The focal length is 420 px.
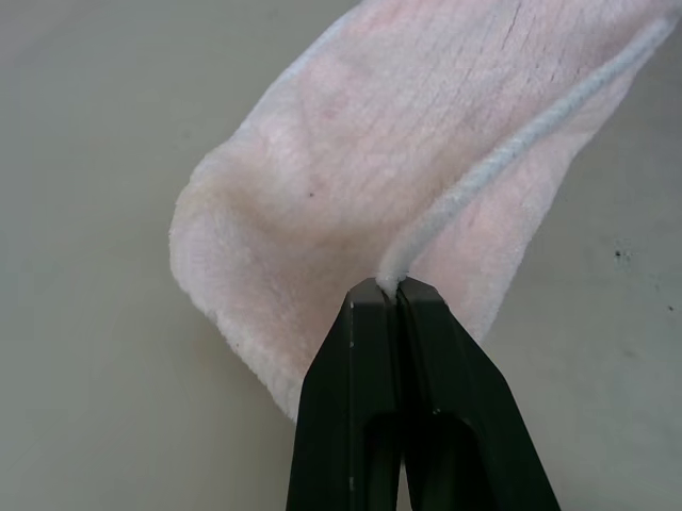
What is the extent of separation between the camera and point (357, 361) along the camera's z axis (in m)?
0.064

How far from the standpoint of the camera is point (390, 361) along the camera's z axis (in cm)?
6.4

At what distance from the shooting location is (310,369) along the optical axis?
6.7 centimetres

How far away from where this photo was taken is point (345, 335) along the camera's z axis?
7.0 centimetres

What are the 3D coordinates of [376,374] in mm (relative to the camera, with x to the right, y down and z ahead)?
(5, 17, 62)

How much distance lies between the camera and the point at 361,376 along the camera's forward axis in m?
0.062

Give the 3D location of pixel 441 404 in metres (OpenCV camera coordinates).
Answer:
(0.014, 0.021, 0.059)

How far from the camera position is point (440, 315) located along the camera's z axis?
0.238ft

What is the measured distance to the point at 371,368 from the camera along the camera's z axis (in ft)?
0.206

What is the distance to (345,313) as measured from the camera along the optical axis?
0.246 feet

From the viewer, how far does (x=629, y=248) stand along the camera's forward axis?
0.609 ft
